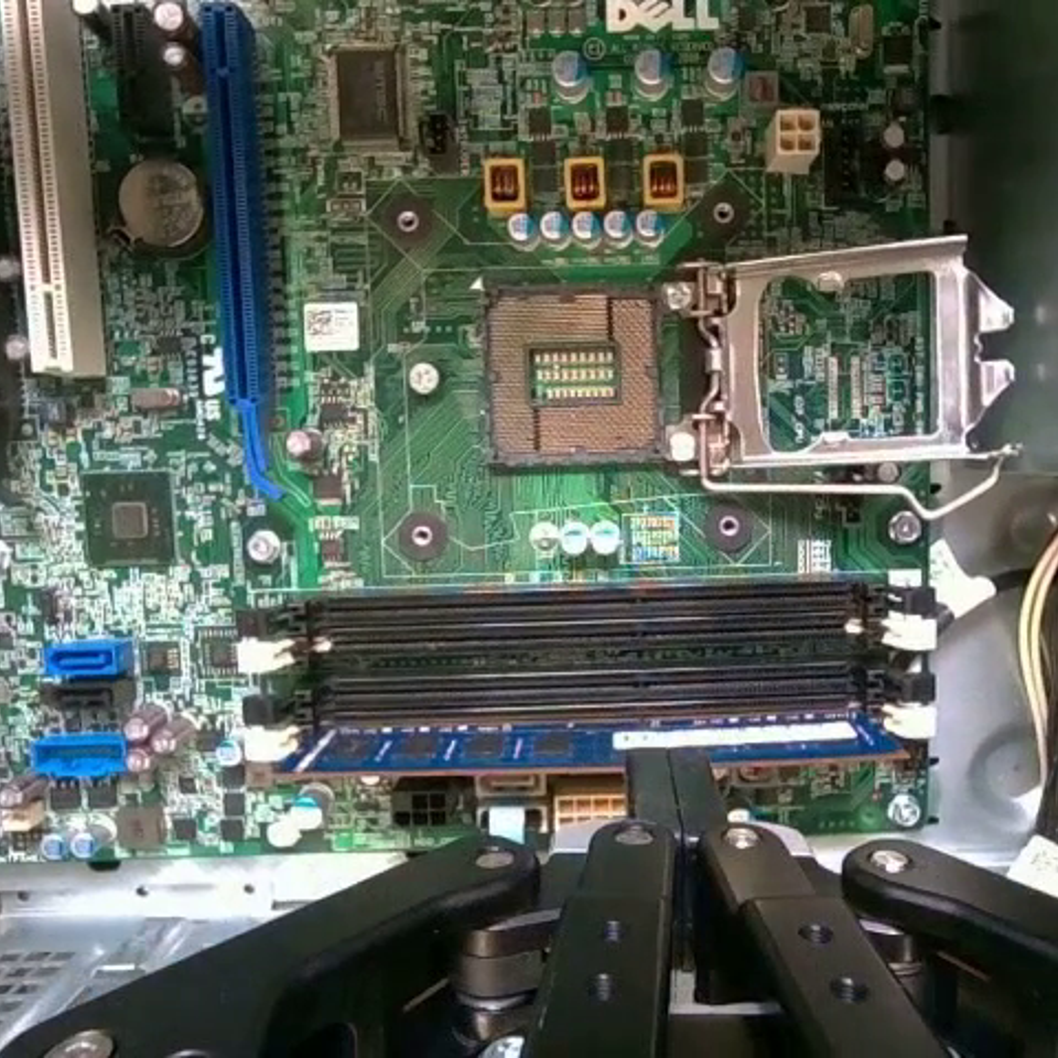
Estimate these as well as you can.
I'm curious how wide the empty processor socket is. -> 4.1 centimetres.
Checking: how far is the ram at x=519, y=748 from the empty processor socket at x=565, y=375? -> 8.8 centimetres.
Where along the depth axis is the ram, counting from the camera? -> 19.8 centimetres.
